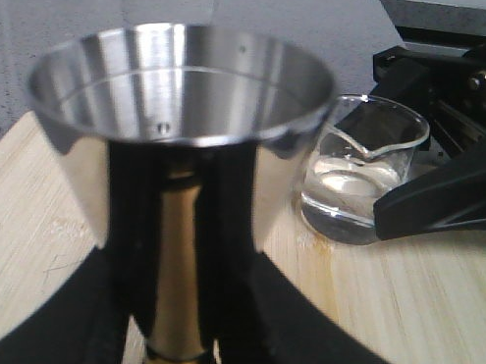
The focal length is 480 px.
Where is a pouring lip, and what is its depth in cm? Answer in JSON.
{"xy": [308, 122], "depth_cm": 6.6}
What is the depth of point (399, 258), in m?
0.234
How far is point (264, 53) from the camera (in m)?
0.097
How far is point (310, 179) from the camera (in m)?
0.245
